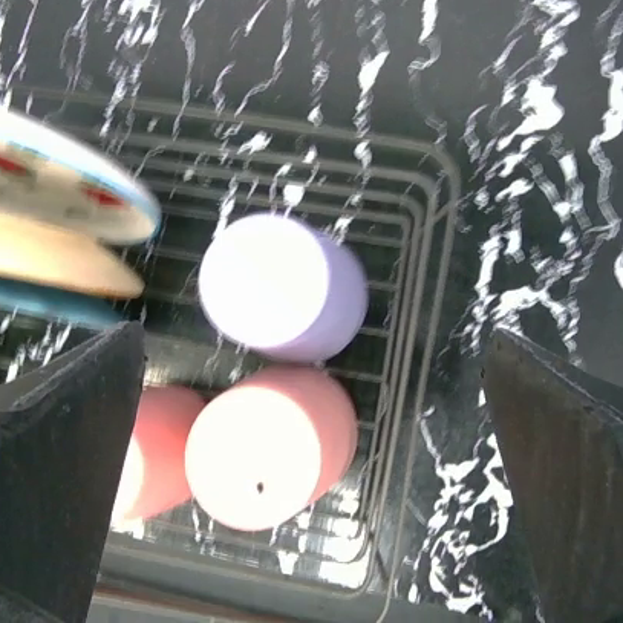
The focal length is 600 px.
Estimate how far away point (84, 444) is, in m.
0.114
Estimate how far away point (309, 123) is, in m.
0.442
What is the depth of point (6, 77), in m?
0.468
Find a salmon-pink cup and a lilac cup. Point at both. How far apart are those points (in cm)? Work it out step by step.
Salmon-pink cup: pixel (271, 443), depth ≈ 25.9 cm
Lilac cup: pixel (282, 290), depth ≈ 26.9 cm
Gap across the image ≈ 6.6 cm
Depth gap = 26.9 − 25.9 = 1.0 cm
Straight-line distance = √(gap across the image² + depth gap²) = √(6.6² + 1.0²) = 6.7 cm
